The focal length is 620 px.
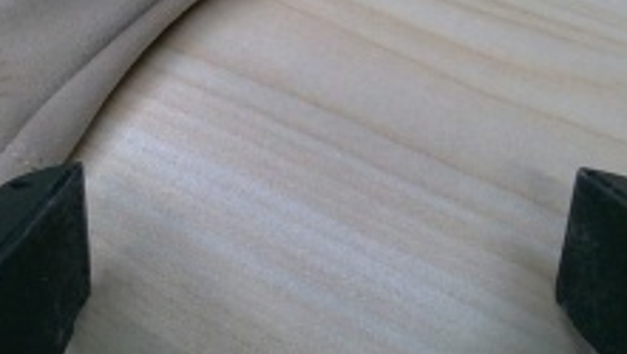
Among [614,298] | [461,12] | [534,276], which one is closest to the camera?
[614,298]

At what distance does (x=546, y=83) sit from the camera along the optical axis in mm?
127

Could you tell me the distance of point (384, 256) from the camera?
109 mm

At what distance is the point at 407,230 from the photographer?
111mm

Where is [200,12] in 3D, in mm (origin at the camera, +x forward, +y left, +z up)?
(131, 25, 36)

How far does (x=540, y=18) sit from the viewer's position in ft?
0.443

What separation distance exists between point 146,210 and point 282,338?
0.033 meters

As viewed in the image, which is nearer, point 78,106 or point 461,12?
point 78,106

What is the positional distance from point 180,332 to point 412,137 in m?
0.056

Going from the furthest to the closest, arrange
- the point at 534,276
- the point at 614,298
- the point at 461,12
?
the point at 461,12 → the point at 534,276 → the point at 614,298

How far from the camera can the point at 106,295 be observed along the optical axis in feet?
0.335

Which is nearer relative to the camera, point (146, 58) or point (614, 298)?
point (614, 298)

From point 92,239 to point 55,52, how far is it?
3.8 centimetres

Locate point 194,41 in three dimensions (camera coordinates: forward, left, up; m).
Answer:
(0.127, 0.025, 0.029)

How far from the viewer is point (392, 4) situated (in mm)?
135

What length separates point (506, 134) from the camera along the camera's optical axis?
0.399 ft

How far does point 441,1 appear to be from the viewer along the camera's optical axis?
0.136 m

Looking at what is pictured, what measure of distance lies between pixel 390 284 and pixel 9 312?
62 millimetres

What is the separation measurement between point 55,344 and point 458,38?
0.320 feet

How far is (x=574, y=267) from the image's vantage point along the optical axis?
0.089 m

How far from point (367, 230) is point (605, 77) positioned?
60 mm

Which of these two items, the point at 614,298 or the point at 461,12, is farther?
the point at 461,12

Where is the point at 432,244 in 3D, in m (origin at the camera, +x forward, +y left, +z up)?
(0.110, -0.020, -0.012)
